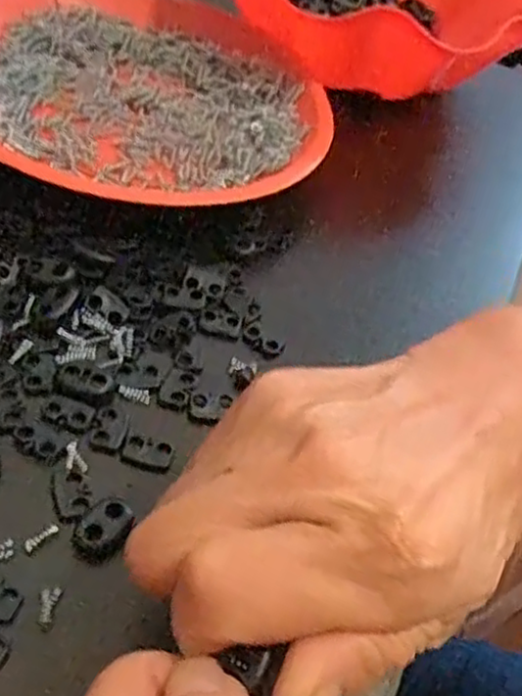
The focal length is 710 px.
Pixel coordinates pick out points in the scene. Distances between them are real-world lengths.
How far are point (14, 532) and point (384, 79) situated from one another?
33.2 cm

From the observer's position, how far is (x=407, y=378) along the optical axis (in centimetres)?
20.4

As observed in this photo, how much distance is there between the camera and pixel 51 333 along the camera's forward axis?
282 mm

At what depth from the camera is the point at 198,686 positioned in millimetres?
137

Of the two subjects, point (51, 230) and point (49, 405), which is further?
point (51, 230)

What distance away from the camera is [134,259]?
1.027 feet

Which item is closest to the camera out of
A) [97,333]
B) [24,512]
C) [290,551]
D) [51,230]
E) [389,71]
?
[290,551]

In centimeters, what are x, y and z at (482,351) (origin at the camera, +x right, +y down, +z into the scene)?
(6.6, 0.1, 21.3)

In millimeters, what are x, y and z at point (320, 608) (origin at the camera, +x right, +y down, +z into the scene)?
(13, 55, 145)

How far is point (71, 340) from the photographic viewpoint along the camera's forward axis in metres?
0.28

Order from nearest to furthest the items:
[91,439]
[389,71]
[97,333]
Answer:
1. [91,439]
2. [97,333]
3. [389,71]

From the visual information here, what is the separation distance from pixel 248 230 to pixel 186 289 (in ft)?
0.18

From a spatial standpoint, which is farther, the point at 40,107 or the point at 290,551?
the point at 40,107

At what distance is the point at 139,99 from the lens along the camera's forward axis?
403 millimetres

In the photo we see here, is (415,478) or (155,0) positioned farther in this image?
(155,0)

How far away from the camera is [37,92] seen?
387 millimetres

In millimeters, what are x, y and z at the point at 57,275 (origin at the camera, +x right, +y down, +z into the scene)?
(-84, -29, 298)

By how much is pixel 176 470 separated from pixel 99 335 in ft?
0.22

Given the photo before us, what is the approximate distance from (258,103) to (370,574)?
1.025ft

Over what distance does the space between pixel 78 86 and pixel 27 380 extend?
20.0cm

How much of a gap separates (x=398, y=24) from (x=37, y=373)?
10.25 inches

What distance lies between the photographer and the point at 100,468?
0.820 feet

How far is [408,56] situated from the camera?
1.328 feet
